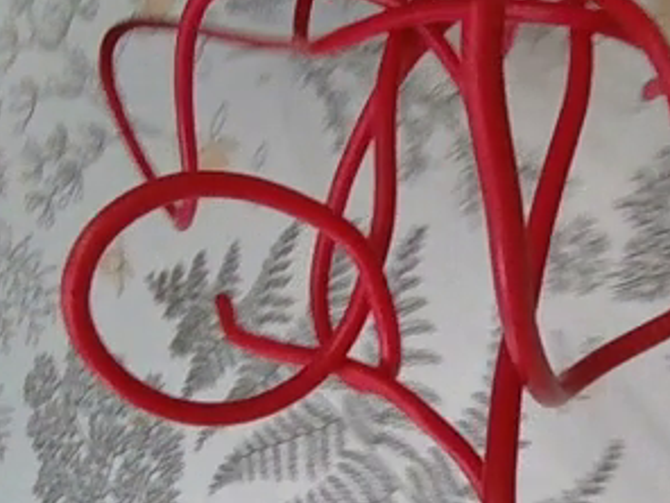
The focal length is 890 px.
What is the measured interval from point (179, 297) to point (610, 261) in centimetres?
12.6

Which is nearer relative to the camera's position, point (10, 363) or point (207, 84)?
point (207, 84)

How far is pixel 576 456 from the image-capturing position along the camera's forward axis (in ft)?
0.623

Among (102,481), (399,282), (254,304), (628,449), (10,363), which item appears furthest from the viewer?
(10,363)

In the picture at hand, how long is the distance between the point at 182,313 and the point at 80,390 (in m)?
0.044

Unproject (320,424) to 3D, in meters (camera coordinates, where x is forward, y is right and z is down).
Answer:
(0.229, -0.004, 0.045)

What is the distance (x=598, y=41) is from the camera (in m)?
0.203

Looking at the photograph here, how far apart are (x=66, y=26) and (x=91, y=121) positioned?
3.6 centimetres

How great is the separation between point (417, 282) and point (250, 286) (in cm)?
5.1

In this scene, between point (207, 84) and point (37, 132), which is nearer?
point (207, 84)

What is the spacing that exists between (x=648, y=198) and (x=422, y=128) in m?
0.062

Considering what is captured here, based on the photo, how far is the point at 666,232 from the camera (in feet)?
0.613

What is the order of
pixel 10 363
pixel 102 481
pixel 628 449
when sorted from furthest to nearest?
pixel 10 363
pixel 102 481
pixel 628 449

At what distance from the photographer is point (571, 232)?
7.84 inches

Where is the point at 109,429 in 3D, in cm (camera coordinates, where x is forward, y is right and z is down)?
(26.8, -6.5, 5.2)

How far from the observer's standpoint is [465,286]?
0.212 metres

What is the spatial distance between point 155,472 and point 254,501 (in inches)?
1.41

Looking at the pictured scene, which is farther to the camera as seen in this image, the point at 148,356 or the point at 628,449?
the point at 148,356

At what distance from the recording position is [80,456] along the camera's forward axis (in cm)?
27.3

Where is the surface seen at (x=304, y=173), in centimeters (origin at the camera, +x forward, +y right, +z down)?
(24.4, -0.7, -2.1)

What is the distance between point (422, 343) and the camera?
0.709 feet

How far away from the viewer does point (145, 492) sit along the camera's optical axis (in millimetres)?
257

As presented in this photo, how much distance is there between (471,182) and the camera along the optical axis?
21.6cm
